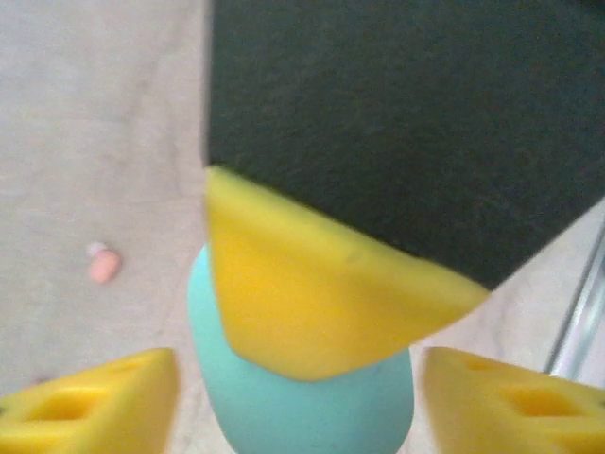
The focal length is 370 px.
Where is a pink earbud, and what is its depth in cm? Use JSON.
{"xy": [102, 265], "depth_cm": 23.8}
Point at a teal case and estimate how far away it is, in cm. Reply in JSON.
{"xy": [302, 407], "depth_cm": 7.0}
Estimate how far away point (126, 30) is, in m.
0.279
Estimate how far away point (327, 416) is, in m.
0.071
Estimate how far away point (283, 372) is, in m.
0.064
